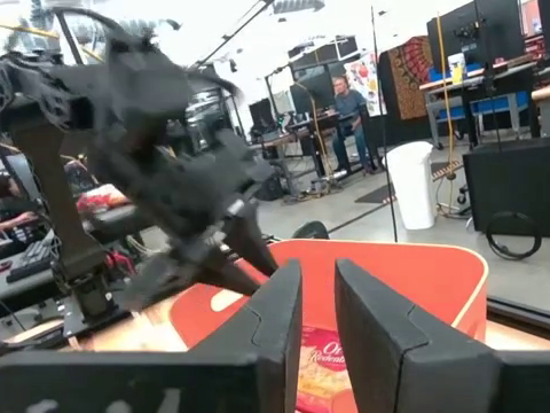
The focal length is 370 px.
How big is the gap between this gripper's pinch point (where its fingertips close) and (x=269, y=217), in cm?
385.7

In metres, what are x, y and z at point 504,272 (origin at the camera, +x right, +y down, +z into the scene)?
(1.172, 0.336, 1.846)

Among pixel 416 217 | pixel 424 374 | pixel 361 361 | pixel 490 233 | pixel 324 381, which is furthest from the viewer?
pixel 416 217

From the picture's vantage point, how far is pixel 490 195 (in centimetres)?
217.3

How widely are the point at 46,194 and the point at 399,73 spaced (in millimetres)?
3761

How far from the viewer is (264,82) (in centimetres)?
514.7

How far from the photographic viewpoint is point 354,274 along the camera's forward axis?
9.3 cm

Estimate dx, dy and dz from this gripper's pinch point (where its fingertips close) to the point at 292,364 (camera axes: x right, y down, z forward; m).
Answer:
(-0.010, 0.011, -0.038)

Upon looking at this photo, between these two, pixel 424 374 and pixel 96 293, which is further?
pixel 96 293

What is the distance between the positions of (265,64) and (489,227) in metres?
3.944

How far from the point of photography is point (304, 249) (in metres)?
0.450

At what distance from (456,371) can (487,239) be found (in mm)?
2395

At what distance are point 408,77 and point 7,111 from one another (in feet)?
12.340

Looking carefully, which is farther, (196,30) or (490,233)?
(196,30)

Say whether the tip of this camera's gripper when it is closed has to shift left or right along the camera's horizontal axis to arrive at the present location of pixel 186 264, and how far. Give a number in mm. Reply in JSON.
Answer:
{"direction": "left", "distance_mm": 81}

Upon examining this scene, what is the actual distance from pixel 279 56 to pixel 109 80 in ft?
17.168

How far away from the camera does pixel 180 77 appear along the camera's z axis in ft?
0.897

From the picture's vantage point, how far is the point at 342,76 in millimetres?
4228

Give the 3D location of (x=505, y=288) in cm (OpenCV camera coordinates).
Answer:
(110.1, 39.0, 172.4)

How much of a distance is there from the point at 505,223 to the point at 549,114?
0.750 metres

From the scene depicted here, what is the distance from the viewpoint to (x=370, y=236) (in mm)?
2770

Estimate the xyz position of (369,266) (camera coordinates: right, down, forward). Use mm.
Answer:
(99, 63, 386)

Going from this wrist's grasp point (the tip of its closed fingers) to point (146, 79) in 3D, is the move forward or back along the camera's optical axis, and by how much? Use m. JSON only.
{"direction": "forward", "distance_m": 0.149}

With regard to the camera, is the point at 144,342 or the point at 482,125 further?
the point at 482,125

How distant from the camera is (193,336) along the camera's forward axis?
15.04 inches

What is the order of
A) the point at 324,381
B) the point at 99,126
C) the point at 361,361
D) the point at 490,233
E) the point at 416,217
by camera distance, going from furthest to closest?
the point at 416,217 → the point at 490,233 → the point at 324,381 → the point at 99,126 → the point at 361,361

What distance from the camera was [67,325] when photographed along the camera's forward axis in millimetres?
698
